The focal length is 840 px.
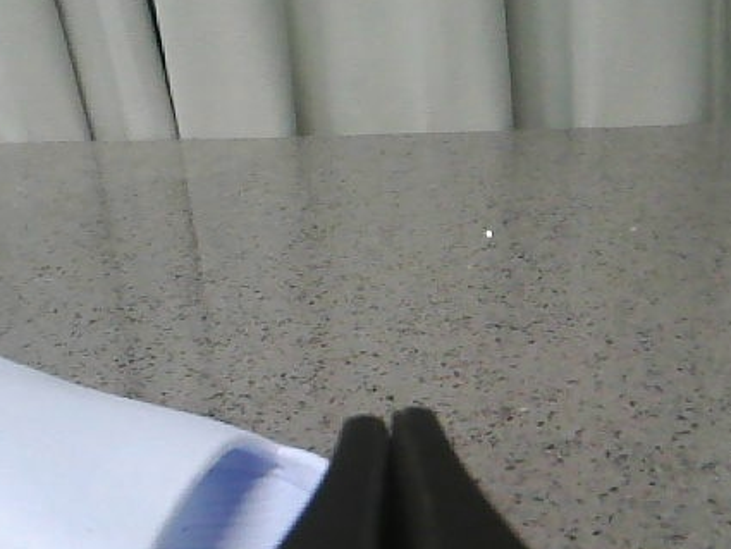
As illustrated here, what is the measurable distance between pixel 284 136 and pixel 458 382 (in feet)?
1.294

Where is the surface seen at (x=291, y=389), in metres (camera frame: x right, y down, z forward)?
(-0.027, 0.043, 0.316)

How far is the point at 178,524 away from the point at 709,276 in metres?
0.267

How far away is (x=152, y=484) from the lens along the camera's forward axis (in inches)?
7.96

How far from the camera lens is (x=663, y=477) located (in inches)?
9.94

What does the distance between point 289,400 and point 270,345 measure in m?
0.044

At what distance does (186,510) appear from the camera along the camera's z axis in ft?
0.665

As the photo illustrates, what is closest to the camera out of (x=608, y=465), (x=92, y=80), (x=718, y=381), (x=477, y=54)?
(x=608, y=465)

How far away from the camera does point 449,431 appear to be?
28.3 cm

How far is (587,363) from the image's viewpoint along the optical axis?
0.313 m

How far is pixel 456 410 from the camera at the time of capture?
29.4 centimetres

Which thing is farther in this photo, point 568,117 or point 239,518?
point 568,117

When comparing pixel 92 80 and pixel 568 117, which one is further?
pixel 92 80

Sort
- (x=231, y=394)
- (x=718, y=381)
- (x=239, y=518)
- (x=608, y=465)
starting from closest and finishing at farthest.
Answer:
(x=239, y=518) → (x=608, y=465) → (x=718, y=381) → (x=231, y=394)

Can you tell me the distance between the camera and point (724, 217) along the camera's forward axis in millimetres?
429

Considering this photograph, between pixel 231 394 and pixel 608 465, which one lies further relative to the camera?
pixel 231 394

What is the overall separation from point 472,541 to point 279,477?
16.1 cm

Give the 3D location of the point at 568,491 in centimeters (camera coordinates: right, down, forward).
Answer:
(6.0, 6.4, 25.1)

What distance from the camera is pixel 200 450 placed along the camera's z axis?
21.7 centimetres

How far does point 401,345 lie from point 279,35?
37.3 centimetres

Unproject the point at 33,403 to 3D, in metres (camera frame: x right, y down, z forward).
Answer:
(-0.087, 0.034, 0.226)

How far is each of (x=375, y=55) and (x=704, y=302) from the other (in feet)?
1.181

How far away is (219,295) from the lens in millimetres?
398
